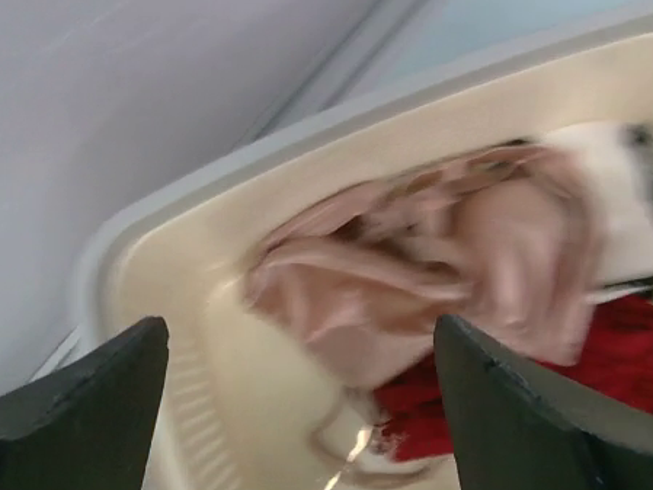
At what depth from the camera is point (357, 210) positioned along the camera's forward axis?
0.38 meters

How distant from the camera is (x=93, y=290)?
0.27 metres

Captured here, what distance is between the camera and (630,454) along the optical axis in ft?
0.20

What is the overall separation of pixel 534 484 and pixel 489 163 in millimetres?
337

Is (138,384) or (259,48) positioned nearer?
(138,384)

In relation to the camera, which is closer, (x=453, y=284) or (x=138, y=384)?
(x=138, y=384)

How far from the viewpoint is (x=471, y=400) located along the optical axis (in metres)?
0.12

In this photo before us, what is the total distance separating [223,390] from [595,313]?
271 millimetres

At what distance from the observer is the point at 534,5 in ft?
1.65

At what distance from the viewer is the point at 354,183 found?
0.37 meters

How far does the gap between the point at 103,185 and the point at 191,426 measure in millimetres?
175

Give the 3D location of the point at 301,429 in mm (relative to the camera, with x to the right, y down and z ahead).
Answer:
(-19, 140, 425)

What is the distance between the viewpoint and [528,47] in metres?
0.29

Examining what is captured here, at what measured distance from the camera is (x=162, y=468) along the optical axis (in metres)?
0.29

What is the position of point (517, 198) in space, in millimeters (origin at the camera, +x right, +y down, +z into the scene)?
(127, -32, 383)

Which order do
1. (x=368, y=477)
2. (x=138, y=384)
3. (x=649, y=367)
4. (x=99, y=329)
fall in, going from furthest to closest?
(x=368, y=477) > (x=649, y=367) > (x=99, y=329) > (x=138, y=384)

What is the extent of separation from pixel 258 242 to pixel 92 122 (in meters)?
0.13

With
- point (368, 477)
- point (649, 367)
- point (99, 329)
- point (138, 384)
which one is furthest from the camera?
point (368, 477)

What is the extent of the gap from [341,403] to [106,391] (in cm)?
34.4

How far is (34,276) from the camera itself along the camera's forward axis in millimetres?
390

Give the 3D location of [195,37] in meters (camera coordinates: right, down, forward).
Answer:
(-0.085, -0.134, 0.362)

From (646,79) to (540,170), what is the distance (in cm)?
8.8

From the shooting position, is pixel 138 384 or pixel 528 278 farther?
pixel 528 278
